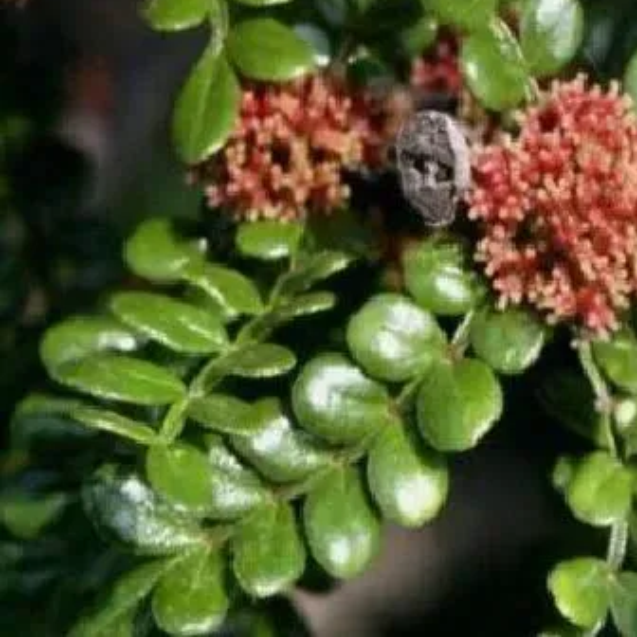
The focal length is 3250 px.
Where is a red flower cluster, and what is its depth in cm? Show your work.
Pixel: (577, 209)
Endpoints: (573, 80), (586, 328)
Apparent size = sqrt((586 - 573)^2 + (328 - 80)^2) = 248 px
Actual size ≈ 2.7 cm
Distance = focal length * actual size / apparent size = 3250 * 2.7 / 248 = 35.4 cm
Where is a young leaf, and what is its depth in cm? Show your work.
Pixel: (205, 109)
Endpoints: (190, 163), (218, 54)
Apparent size = sqrt((218 - 190)^2 + (163 - 54)^2) = 113 px
Actual size ≈ 1.3 cm
Distance = focal length * actual size / apparent size = 3250 * 1.3 / 113 = 37.4 cm
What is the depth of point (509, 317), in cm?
35.9
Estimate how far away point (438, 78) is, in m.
0.396
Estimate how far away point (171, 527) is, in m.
0.357
